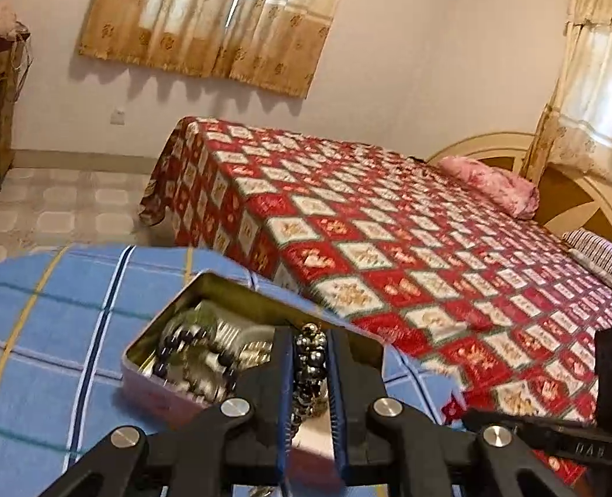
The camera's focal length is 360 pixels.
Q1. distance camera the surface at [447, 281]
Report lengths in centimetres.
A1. 64.8 cm

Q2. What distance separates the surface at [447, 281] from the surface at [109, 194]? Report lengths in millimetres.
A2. 1724 mm

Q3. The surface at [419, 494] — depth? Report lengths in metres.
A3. 0.053 m

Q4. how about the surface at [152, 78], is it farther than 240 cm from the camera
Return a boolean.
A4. False

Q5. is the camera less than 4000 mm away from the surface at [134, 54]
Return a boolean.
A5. True

